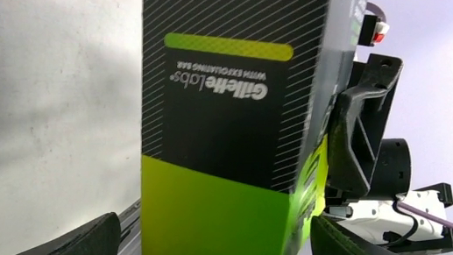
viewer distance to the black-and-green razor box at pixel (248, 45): 3 inches
